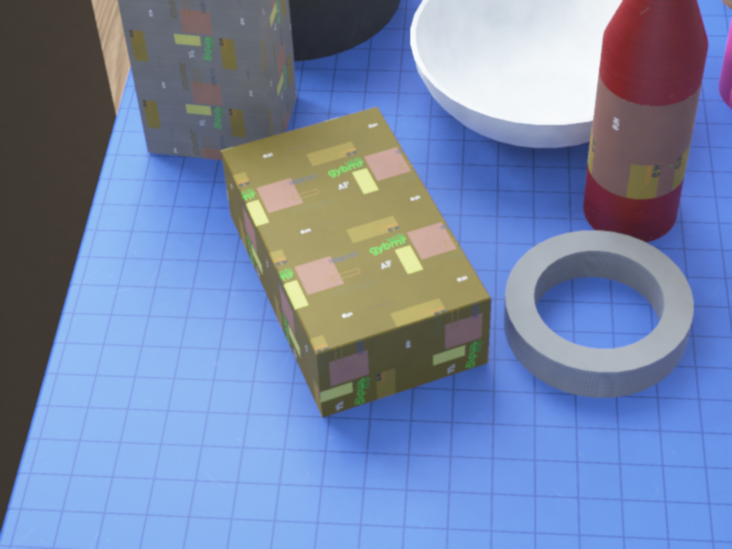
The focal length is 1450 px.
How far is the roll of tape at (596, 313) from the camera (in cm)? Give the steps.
Physical size ≈ 10.8 cm
Edges: (505, 295), (689, 332)
Apparent size = √((689 - 505)² + (332 - 295)²) = 188 px
Depth = focal length × physical size / apparent size = 1450 × 10.8 / 188 = 83.3 cm
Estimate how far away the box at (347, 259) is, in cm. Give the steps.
Physical size ≈ 11.5 cm
Edges: (268, 296), (442, 217)
Apparent size = √((442 - 268)² + (296 - 217)²) = 191 px
Depth = focal length × physical size / apparent size = 1450 × 11.5 / 191 = 87.3 cm
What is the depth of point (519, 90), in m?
1.002
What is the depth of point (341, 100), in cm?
100.7
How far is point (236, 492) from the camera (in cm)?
79.4
